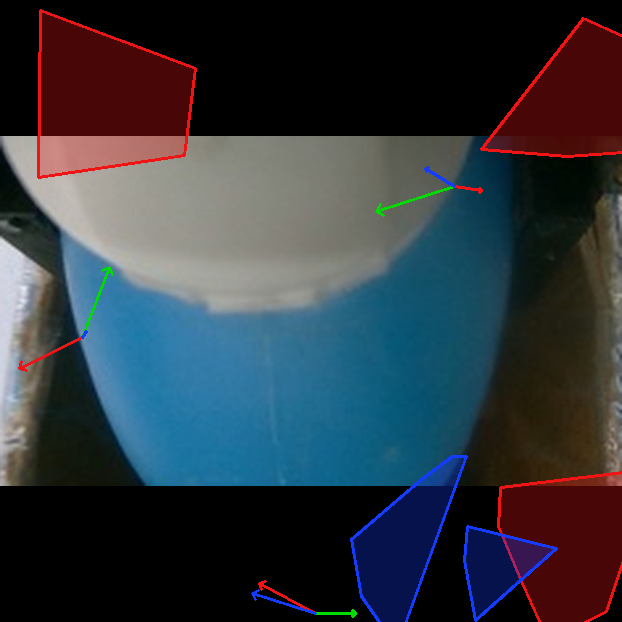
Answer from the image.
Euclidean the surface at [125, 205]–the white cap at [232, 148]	0.014 meters.
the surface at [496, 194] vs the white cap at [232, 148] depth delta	0.022 meters.
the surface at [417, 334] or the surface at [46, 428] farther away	The surface at [46, 428].
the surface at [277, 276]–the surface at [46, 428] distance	0.057 meters.
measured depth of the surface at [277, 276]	0.070 meters.
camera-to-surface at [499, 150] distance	0.082 meters.
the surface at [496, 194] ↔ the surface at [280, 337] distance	0.038 meters.
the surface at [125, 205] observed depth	0.066 meters.
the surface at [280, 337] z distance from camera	0.076 meters.
